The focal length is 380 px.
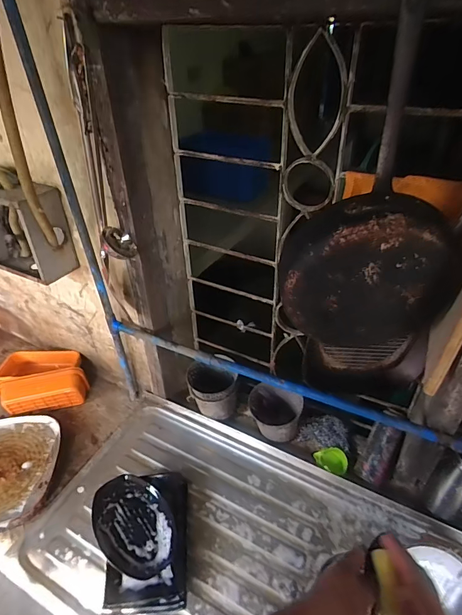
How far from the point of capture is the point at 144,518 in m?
0.837

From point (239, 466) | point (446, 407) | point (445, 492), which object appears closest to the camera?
point (446, 407)

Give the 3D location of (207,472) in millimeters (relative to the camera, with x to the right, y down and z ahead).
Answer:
(-60, 420, 967)

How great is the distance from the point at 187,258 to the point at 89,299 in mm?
287

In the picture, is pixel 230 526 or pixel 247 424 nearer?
pixel 230 526

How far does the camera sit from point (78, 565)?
795mm

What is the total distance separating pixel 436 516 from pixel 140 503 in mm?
664

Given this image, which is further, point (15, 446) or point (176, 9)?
point (15, 446)

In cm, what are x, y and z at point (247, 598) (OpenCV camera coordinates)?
(3.3, 57.5, 75.2)

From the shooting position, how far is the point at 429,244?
475 mm

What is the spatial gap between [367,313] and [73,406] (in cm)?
90.7

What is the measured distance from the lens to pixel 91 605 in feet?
2.407

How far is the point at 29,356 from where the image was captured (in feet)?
4.036

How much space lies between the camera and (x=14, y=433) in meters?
1.021

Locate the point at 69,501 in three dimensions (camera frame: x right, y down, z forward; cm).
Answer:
(-38.0, 45.6, 89.4)

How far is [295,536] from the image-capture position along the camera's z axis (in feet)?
2.757

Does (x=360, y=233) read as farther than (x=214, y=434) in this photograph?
No

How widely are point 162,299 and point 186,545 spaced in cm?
54.9

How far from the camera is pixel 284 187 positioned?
29.67 inches

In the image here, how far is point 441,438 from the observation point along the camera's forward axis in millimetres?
680

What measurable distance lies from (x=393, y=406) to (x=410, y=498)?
21.5 cm

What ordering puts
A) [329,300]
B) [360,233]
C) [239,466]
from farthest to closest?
[239,466]
[329,300]
[360,233]

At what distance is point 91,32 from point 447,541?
116.7 cm
